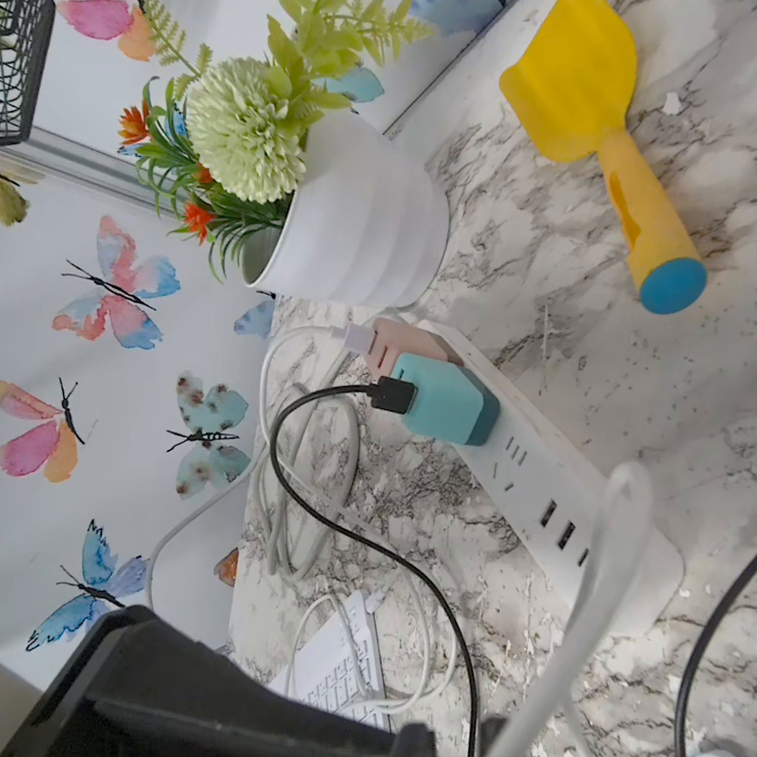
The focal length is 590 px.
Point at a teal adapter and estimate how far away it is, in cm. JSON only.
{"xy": [456, 409], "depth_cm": 28.5}
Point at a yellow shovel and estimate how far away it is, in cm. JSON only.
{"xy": [567, 89], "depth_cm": 32.5}
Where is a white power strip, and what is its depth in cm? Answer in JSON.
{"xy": [532, 470], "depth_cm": 27.0}
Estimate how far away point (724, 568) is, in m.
0.215
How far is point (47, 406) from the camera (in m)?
0.679
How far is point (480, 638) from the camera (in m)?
0.319
